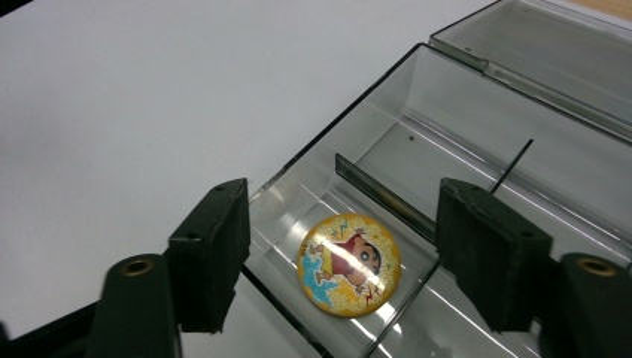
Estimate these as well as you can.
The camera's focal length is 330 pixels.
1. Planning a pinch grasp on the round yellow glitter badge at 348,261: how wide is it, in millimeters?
43
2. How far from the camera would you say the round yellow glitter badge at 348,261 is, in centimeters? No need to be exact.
14
